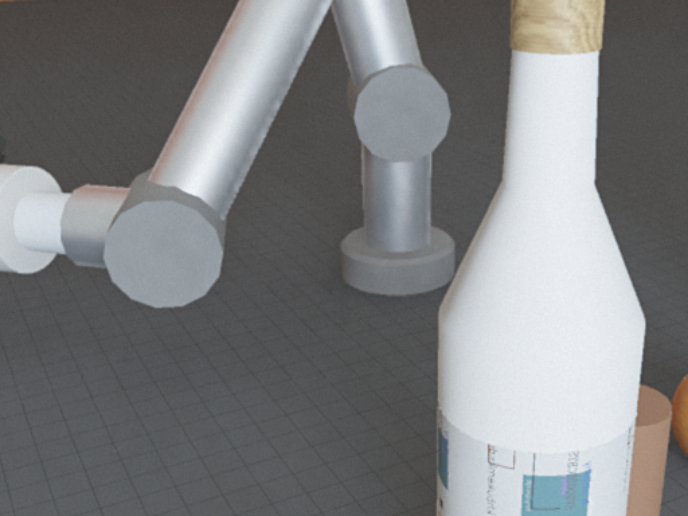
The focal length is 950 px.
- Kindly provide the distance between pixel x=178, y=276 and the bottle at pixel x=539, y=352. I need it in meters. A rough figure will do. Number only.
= 0.39
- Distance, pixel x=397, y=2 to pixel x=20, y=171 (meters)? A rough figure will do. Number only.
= 0.31
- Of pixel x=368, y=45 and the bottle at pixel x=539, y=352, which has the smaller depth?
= bottle at pixel x=539, y=352
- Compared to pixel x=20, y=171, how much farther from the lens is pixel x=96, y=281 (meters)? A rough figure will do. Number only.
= 0.15
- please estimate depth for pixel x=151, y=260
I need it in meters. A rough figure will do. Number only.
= 0.65
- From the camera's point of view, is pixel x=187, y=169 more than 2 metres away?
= No
